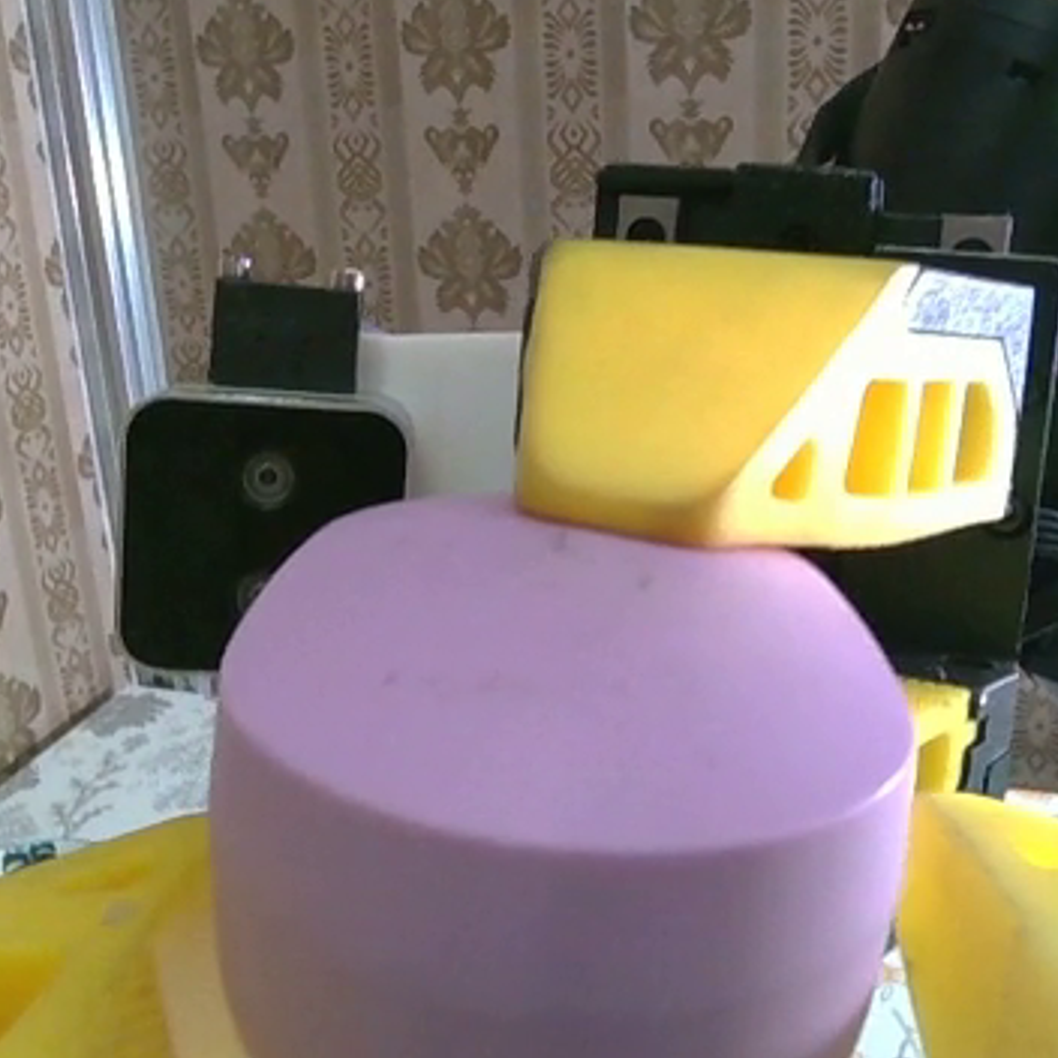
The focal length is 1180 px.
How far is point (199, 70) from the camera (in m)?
0.75
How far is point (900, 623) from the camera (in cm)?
14.9
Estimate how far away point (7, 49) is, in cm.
72.1
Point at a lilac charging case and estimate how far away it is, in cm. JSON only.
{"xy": [563, 791], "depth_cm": 6.2}
